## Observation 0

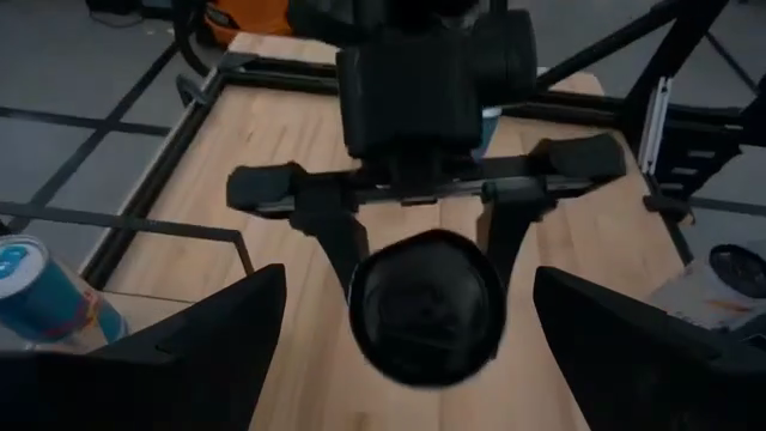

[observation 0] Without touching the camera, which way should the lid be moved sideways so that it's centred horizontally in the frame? right
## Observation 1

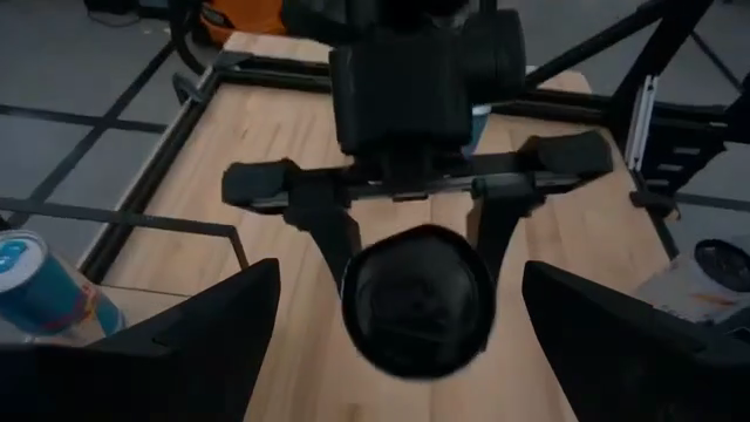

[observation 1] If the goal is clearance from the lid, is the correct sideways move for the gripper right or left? right
